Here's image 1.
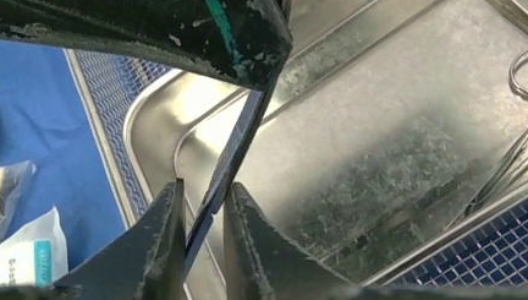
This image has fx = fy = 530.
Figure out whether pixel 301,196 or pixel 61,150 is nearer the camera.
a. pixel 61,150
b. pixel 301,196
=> b
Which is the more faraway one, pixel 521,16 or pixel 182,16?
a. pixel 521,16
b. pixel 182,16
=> a
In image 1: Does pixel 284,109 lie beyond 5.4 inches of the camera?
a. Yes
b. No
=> a
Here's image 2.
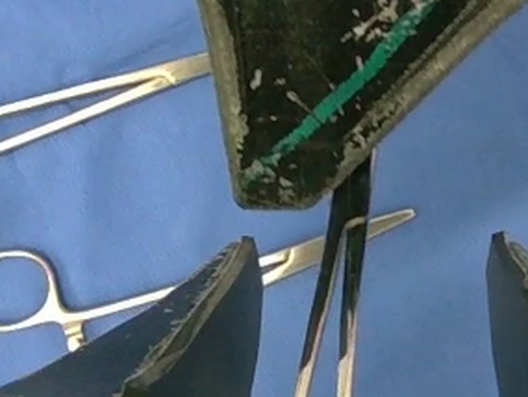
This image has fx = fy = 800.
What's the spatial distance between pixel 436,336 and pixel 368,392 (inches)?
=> 1.2 inches
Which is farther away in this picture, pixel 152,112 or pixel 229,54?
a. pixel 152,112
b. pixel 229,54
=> a
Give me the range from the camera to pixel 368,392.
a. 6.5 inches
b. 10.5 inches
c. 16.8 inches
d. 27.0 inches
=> b
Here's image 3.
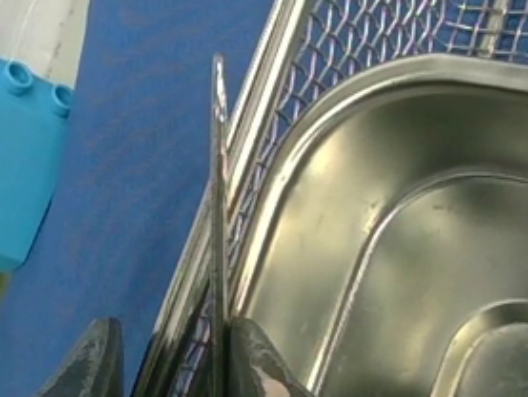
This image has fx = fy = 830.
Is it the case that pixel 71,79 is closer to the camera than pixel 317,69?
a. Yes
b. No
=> b
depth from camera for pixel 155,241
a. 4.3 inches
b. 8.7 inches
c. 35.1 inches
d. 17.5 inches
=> b
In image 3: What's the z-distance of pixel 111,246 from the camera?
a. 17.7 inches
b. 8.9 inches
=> b
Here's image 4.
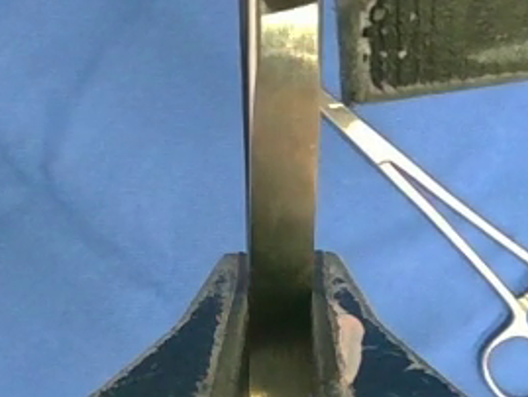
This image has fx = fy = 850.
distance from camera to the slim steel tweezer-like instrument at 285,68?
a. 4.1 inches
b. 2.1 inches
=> a
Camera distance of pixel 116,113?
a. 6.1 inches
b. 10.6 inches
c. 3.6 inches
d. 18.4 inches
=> b
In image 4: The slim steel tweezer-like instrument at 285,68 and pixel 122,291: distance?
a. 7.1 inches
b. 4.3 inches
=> a
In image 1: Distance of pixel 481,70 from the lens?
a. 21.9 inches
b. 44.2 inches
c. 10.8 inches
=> c
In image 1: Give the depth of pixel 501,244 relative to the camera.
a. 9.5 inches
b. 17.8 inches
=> a
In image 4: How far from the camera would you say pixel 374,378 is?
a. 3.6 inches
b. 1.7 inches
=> a
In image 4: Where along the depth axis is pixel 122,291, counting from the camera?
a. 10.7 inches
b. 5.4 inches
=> a
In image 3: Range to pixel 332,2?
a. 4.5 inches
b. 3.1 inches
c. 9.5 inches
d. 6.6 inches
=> d
